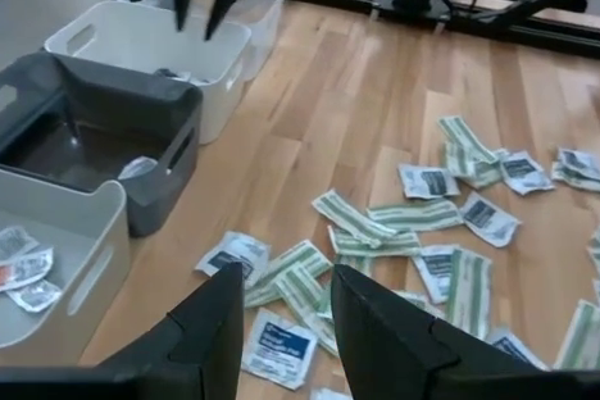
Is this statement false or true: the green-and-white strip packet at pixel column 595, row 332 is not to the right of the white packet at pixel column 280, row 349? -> false
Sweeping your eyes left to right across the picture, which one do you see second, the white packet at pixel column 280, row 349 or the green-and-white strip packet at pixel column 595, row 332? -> the green-and-white strip packet
